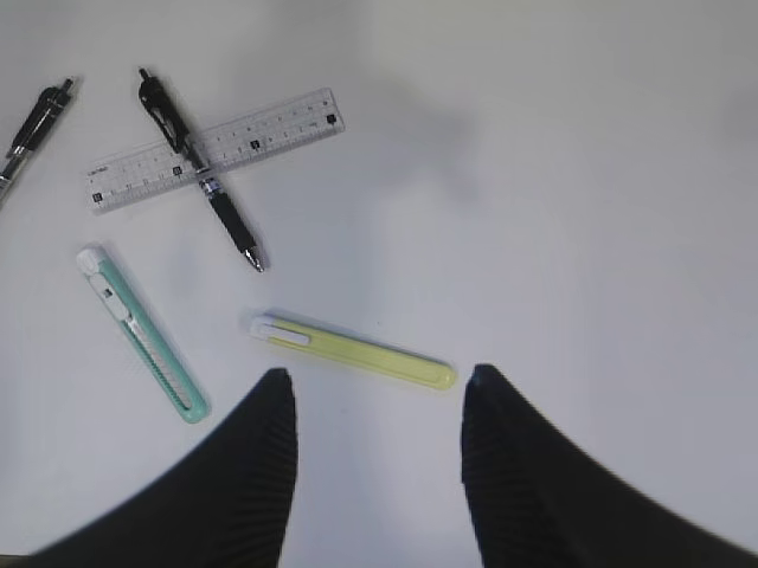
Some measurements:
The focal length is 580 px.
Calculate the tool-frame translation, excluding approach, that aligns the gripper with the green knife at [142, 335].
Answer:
Left by 141 mm and down by 119 mm
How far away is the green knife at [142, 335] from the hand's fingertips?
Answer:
Around 285 mm
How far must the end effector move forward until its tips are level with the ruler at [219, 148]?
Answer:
Around 263 mm
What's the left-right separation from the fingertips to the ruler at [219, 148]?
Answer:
Left by 92 mm
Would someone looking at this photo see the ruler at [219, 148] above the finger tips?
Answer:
Yes
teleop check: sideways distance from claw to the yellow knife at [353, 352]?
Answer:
Left by 10 mm
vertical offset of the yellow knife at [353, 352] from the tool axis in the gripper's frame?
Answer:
Down by 124 mm
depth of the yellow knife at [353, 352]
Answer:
Around 354 mm
